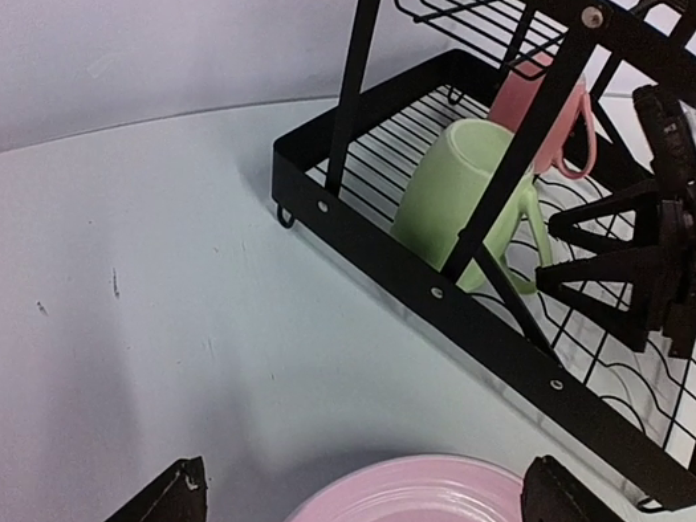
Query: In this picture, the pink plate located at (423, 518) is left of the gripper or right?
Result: Right
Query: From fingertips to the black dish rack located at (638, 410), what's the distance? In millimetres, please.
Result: Roughly 324 millimetres
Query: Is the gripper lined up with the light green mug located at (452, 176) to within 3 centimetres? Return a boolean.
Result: False
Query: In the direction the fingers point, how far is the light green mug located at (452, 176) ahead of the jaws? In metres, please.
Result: Roughly 0.188 metres
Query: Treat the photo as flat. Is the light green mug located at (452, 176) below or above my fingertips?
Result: Above
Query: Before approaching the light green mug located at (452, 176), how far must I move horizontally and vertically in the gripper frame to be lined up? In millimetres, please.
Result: Right: 51 millimetres, up: 20 millimetres
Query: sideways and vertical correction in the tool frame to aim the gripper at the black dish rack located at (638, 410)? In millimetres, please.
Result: Right: 226 millimetres, down: 161 millimetres
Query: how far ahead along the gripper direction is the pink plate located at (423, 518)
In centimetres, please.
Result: Roughly 7.8 centimetres
